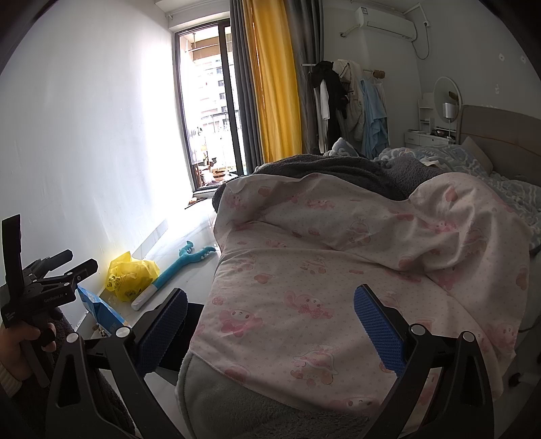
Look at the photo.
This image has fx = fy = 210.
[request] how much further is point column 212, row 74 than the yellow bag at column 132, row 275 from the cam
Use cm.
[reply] 106.4 centimeters
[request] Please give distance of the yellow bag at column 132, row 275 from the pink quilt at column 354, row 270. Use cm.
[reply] 106.3 centimeters
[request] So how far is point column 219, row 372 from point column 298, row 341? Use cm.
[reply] 10.8 centimeters
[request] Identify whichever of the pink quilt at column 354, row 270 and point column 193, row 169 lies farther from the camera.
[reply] point column 193, row 169
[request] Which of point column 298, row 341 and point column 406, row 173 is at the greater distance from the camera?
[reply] point column 406, row 173
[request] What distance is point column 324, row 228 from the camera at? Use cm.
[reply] 43.9 centimeters
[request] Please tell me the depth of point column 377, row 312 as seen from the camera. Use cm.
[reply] 7.7 centimeters
